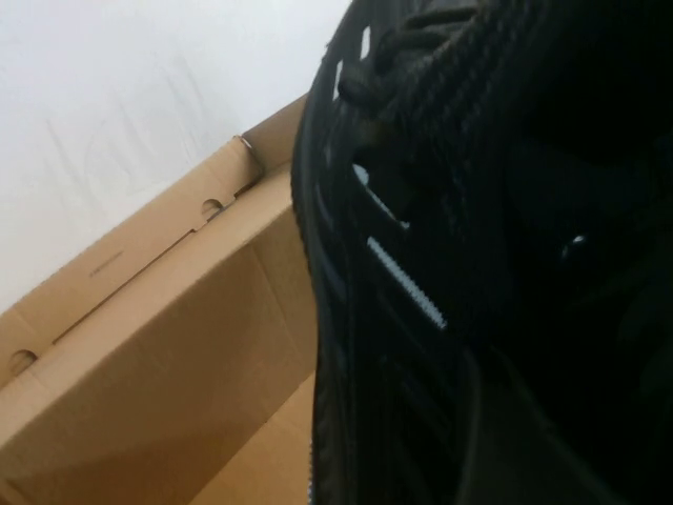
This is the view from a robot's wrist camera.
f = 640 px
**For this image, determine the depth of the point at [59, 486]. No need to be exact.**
29 cm.

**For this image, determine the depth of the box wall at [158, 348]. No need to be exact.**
30 cm.

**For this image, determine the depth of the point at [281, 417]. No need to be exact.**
38 cm.

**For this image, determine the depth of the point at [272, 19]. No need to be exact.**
54 cm.

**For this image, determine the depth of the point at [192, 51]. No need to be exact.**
49 cm.

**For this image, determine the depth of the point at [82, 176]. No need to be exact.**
46 cm.

